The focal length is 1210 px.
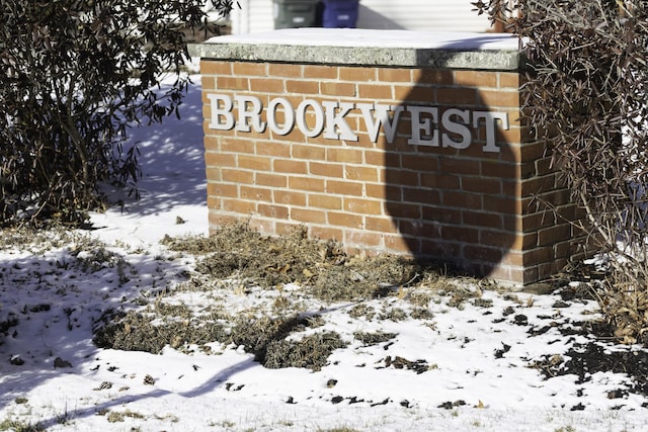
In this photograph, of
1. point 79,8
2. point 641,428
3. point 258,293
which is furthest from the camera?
point 79,8

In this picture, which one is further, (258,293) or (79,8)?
(79,8)

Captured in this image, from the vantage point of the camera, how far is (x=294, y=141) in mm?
7984

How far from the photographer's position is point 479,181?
7039mm

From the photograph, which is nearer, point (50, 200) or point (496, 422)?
point (496, 422)

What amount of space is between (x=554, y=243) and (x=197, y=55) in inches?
115

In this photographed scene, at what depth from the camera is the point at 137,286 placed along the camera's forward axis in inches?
291

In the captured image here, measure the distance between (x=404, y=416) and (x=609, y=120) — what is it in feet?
6.28

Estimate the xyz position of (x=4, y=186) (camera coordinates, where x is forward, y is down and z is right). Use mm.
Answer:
(9172, -223, -2423)

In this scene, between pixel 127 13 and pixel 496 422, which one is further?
pixel 127 13

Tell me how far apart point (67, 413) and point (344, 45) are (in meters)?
3.13

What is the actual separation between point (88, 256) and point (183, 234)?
2.77 ft

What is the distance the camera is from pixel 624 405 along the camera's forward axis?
17.1ft

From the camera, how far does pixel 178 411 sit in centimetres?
540

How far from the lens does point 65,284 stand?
24.6 feet

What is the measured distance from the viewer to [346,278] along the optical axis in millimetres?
7203

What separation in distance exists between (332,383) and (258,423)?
0.61m

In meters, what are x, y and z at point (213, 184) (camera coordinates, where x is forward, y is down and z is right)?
(8.52, -0.22, -0.78)

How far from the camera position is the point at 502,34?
27.6 ft

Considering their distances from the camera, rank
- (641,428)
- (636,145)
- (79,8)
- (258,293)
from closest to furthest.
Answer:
(641,428), (636,145), (258,293), (79,8)

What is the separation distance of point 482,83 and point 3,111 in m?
3.69

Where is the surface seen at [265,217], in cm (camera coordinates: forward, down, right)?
(824, 1, -40)

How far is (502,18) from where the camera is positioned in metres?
6.34
